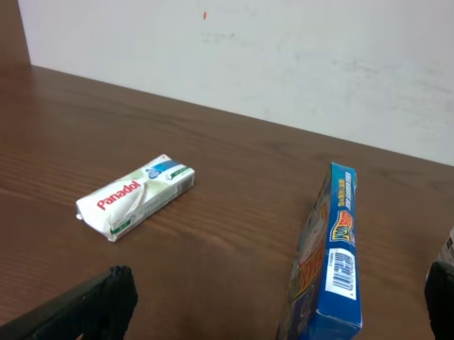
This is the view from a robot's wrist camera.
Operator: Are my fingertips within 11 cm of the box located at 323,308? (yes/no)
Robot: Yes
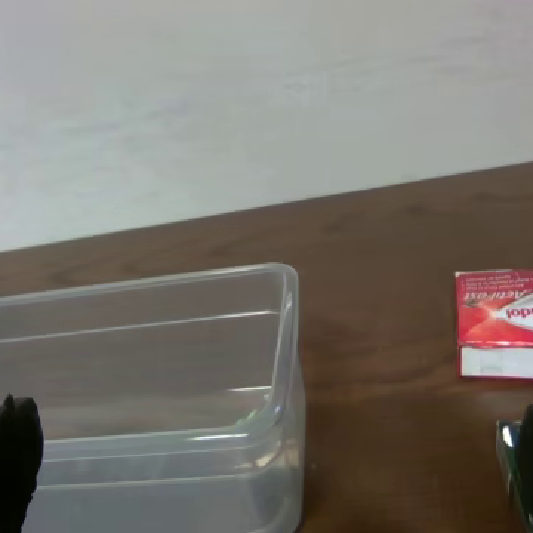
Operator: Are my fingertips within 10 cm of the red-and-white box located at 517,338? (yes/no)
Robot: No
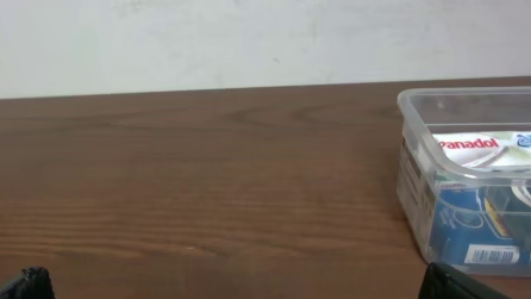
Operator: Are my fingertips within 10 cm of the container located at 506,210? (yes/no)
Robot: No
